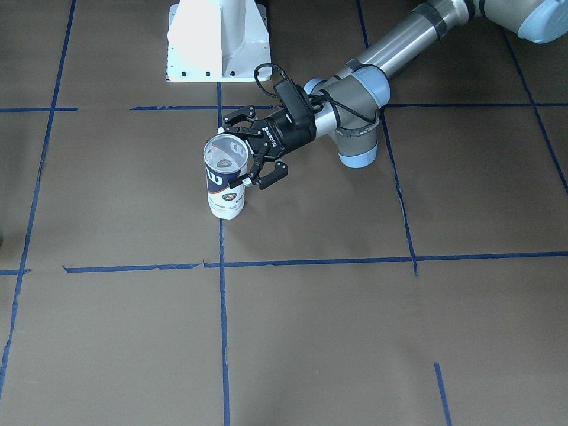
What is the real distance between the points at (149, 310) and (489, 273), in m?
0.696
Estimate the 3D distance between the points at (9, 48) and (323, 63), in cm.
80.8
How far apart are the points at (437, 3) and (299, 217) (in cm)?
50.0
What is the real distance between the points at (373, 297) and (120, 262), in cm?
51.5
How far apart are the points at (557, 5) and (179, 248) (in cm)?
78.4
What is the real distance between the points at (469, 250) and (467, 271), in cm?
5.2
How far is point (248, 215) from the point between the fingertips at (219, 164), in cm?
19.3
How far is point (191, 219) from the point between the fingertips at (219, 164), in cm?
19.6
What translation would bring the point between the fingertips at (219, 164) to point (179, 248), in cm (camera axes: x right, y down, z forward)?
-9.1, 15.8, 12.4
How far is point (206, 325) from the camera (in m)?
0.785
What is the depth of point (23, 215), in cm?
85.7
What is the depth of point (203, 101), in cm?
100.7
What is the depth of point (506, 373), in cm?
77.6
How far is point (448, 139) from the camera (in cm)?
98.9
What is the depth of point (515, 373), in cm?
77.5
